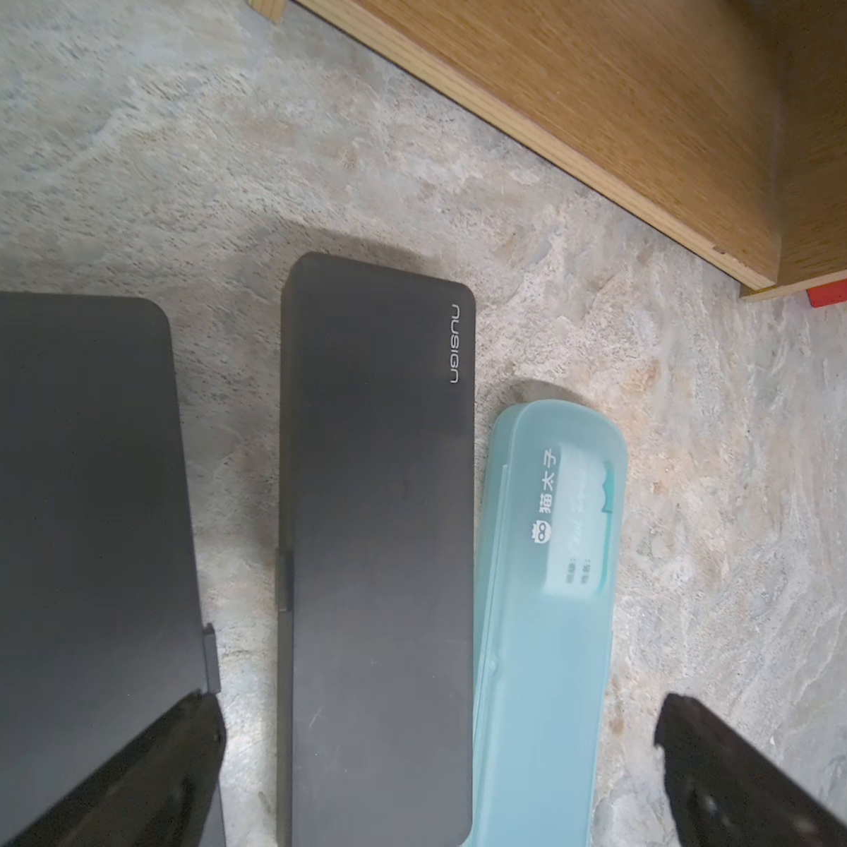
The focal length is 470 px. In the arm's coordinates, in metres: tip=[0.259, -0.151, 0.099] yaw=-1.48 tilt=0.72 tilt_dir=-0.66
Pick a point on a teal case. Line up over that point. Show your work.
Teal case: pixel (557, 448)
Going straight down, the gripper lands at: (334, 615)
Offset right in the picture ≈ 0.101 m
Offset up in the picture ≈ 0.052 m
Picture right, in the arm's axes = (cos(yaw), sin(yaw)) = (cos(-1.48), sin(-1.48)) = (0.091, -0.996)
Picture up, in the arm's axes = (-sin(yaw), cos(yaw)) = (0.996, 0.091)
Move = offset right · picture right + offset up · picture up = 0.101 · (0.091, -0.996) + 0.052 · (0.996, 0.091) = (0.061, -0.096) m
Goal = tip + move = (0.259, -0.151) + (0.061, -0.096) = (0.320, -0.247) m
Length of the move = √(0.061² + (-0.096)²) = 0.114 m
Lined up already (within 0.02 m)? 0.114 ≥ 0.02, so no
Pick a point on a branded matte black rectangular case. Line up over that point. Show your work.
Branded matte black rectangular case: pixel (378, 327)
Going straight down, the gripper lands at: (334, 615)
Offset right in the picture ≈ 0.013 m
Offset up in the picture ≈ 0.089 m
Picture right, in the arm's axes = (cos(yaw), sin(yaw)) = (cos(-1.48), sin(-1.48)) = (0.091, -0.996)
Picture up, in the arm's axes = (-sin(yaw), cos(yaw)) = (0.996, 0.091)
Move = offset right · picture right + offset up · picture up = 0.013 · (0.091, -0.996) + 0.089 · (0.996, 0.091) = (0.090, -0.005) m
Goal = tip + move = (0.259, -0.151) + (0.090, -0.005) = (0.349, -0.156) m
Length of the move = √(0.090² + (-0.005)²) = 0.090 m
Lined up already (within 0.02 m)? 0.090 ≥ 0.02, so no
